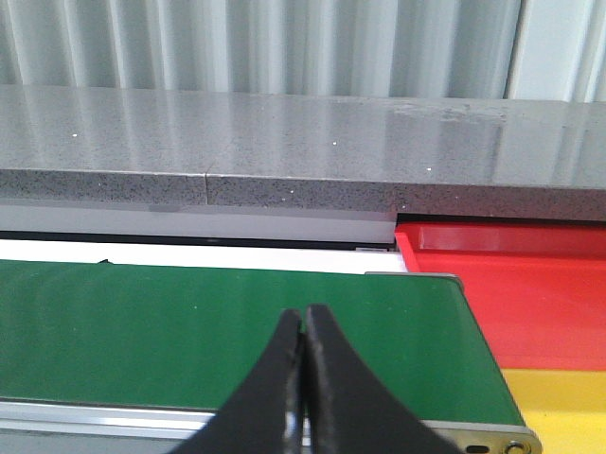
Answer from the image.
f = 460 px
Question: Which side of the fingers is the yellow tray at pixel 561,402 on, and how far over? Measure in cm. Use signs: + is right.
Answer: 18

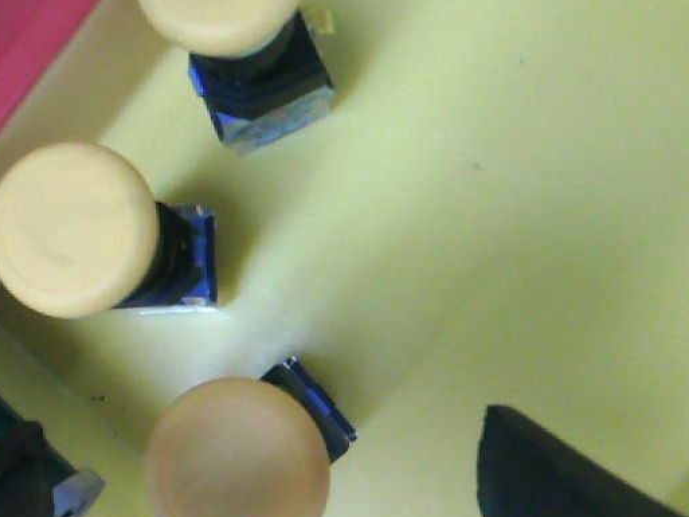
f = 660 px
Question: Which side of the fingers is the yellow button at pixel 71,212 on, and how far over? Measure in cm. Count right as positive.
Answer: -4

